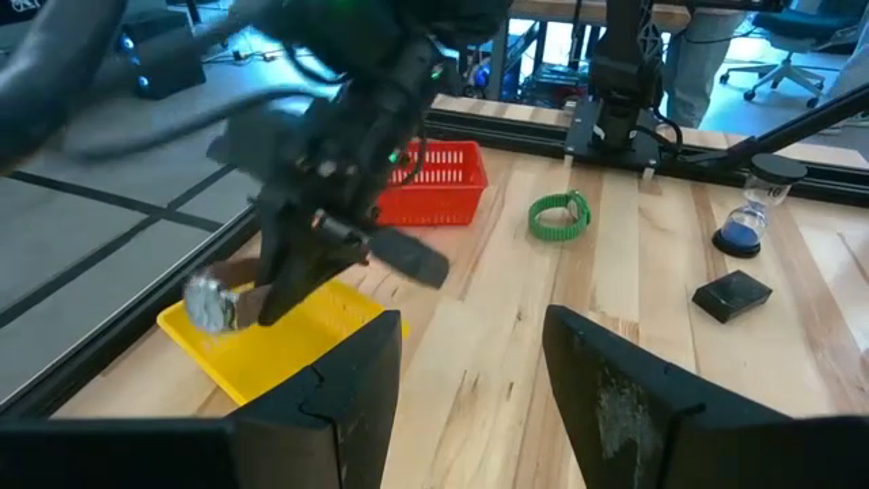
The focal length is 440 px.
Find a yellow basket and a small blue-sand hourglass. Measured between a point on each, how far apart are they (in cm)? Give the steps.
Yellow basket: at (251, 359), depth ≈ 35.3 cm
Small blue-sand hourglass: at (777, 171), depth ≈ 41.4 cm
Gap across the image ≈ 50.0 cm
Depth gap = 41.4 − 35.3 = 6.1 cm
Distance = √(gap across the image² + depth gap²) = √(50.0² + 6.1²) = 50.4 cm
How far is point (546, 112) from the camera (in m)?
0.762
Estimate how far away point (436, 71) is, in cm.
27.4
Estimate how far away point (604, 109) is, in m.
0.590
